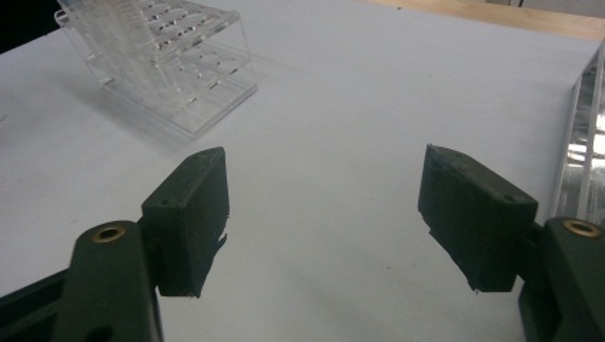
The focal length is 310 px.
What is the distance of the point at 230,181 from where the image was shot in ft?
0.742

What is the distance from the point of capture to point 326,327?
0.520 feet

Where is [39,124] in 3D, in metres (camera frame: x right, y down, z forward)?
(-0.249, -0.044, 0.292)

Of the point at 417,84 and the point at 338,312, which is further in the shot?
the point at 417,84

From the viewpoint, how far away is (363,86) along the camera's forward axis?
0.283 m

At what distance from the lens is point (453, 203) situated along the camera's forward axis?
8.6 centimetres

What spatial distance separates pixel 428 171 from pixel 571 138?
0.177 meters

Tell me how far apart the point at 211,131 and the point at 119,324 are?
0.749 feet

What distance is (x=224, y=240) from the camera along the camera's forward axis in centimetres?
19.4

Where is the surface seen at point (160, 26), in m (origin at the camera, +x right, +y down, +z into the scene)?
(-0.112, -0.114, 0.243)

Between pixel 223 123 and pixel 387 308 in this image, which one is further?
pixel 223 123

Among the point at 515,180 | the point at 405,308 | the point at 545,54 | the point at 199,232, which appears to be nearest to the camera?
the point at 199,232

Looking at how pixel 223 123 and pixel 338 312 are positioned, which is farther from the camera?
pixel 223 123

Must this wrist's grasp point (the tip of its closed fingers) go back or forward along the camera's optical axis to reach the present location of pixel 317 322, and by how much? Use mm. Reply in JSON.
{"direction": "forward", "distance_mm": 48}

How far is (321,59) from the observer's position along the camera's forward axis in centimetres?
31.9

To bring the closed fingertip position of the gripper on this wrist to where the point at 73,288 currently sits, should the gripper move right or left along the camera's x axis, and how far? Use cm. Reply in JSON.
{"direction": "left", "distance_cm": 4.9}

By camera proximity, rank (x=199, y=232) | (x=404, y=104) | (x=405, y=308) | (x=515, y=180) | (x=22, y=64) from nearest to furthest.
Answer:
(x=199, y=232) < (x=405, y=308) < (x=515, y=180) < (x=404, y=104) < (x=22, y=64)

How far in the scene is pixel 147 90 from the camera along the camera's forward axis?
0.263m

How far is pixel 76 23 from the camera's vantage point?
0.260 metres

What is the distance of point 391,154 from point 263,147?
98 millimetres

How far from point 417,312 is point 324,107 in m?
0.174

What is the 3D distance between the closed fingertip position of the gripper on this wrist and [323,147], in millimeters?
129

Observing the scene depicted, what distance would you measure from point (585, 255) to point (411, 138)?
18.4 centimetres

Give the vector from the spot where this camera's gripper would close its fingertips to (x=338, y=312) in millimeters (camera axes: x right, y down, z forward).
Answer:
(10, 68, 50)

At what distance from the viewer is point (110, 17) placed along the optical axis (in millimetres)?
222

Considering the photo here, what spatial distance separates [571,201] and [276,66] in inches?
10.29

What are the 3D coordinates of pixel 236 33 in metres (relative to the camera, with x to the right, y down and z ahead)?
(-0.079, -0.165, 0.372)
